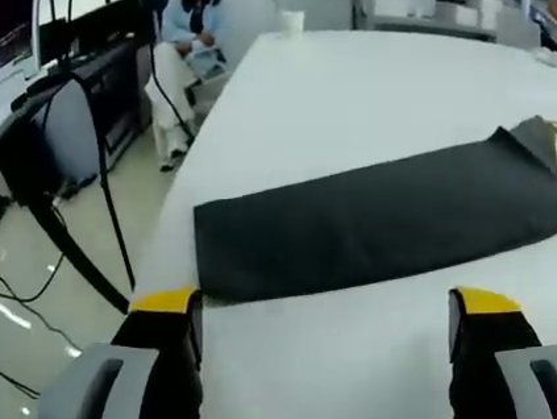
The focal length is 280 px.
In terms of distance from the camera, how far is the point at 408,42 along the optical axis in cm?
64.1

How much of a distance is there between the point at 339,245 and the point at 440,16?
101.86 inches

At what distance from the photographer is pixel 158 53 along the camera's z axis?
136.7 centimetres

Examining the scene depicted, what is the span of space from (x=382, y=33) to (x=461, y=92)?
56.1cm

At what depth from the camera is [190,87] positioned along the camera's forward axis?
5.037ft

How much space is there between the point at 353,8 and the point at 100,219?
2.539 m

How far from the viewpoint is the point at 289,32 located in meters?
0.663

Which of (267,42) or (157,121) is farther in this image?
(157,121)

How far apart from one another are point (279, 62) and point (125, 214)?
4.083ft

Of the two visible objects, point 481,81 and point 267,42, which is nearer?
point 481,81

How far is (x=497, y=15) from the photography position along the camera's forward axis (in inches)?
52.72

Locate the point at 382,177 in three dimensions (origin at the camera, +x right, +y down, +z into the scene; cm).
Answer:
(8.9, -2.7, 22.8)

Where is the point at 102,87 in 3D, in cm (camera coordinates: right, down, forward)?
(-118.0, -69.8, 141.3)

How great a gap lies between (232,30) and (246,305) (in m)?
2.460

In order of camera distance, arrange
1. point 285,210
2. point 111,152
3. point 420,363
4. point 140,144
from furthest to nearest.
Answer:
point 140,144
point 111,152
point 285,210
point 420,363

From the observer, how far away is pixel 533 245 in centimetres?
14.6

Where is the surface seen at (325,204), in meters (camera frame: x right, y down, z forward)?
(0.036, -0.003, 0.214)

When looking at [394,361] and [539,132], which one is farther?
[539,132]

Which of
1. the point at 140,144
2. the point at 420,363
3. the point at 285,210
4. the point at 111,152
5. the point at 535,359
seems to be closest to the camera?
the point at 535,359

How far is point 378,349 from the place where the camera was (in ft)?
0.429

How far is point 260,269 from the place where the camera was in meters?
0.178

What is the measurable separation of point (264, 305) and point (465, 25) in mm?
2504

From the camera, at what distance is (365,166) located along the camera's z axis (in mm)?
242
